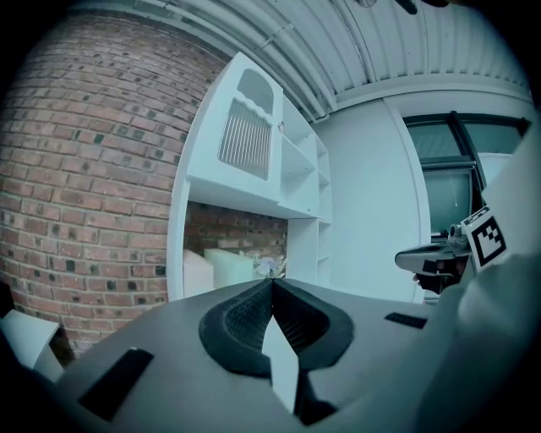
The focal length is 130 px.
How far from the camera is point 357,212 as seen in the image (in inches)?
41.54

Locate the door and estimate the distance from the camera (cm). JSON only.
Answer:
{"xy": [246, 134], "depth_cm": 35.3}

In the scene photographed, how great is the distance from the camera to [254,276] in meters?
0.398

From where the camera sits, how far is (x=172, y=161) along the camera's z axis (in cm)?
43.9

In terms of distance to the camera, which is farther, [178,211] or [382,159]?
[382,159]

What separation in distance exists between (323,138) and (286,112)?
951 mm

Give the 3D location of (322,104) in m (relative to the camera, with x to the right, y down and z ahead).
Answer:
(0.591, -1.301, 1.155)

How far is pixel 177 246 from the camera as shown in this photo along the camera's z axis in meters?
0.218

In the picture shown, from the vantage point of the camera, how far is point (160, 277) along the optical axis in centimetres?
37.9

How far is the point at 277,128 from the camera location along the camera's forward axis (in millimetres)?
456

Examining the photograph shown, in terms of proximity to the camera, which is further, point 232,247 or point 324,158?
point 324,158

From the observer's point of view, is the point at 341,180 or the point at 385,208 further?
the point at 341,180

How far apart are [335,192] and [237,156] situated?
1.160 m

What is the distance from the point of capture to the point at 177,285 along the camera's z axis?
0.673 feet

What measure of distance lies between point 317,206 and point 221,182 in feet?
2.036

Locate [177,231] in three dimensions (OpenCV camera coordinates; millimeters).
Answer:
(-187, 31, 221)

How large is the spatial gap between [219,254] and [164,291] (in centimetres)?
32.3

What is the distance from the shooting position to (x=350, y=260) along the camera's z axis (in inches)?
40.33
